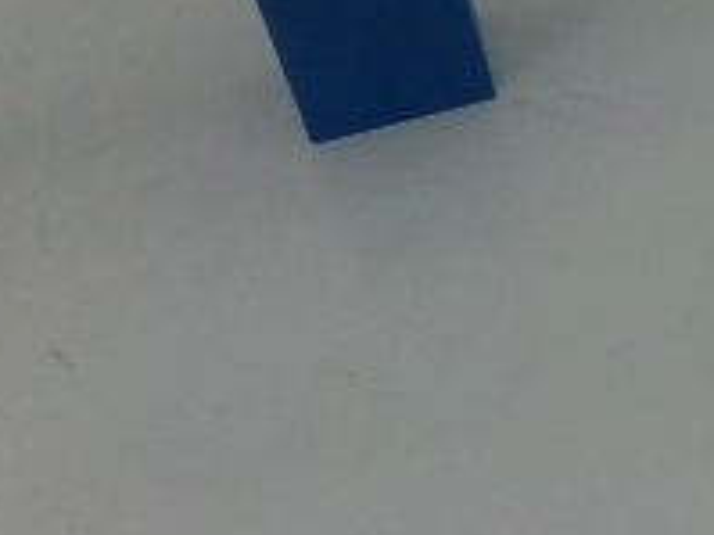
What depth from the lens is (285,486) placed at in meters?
0.338

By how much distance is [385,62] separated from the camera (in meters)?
0.432

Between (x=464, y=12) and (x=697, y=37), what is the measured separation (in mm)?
66

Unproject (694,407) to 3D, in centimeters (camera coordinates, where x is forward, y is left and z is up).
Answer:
(32.1, -6.7, -2.8)

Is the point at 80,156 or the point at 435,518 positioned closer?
the point at 435,518

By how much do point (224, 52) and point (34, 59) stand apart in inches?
2.63

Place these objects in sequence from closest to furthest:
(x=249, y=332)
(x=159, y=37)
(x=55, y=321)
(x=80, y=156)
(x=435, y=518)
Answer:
(x=435, y=518), (x=249, y=332), (x=55, y=321), (x=80, y=156), (x=159, y=37)

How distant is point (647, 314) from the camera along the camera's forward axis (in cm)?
34.9

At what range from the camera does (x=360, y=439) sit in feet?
1.125

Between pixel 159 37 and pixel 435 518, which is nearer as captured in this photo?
pixel 435 518

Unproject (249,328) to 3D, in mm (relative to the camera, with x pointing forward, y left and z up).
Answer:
(385, 24, -14)

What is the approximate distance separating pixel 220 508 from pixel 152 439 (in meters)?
0.032

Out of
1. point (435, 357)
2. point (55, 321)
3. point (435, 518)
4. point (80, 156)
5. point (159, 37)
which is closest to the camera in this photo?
point (435, 518)

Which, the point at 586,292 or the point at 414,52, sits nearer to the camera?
the point at 586,292

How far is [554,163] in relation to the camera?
407mm

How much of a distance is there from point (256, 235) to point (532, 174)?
0.233 ft

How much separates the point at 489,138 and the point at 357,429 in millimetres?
110

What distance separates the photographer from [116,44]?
20.67 inches

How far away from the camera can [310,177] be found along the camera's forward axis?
16.98 inches

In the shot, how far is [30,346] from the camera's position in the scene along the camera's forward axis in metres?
0.404

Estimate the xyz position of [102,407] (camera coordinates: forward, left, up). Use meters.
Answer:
(0.376, 0.056, -0.031)

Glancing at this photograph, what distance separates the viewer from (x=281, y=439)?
350 mm

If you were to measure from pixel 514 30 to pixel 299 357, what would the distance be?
5.62 inches
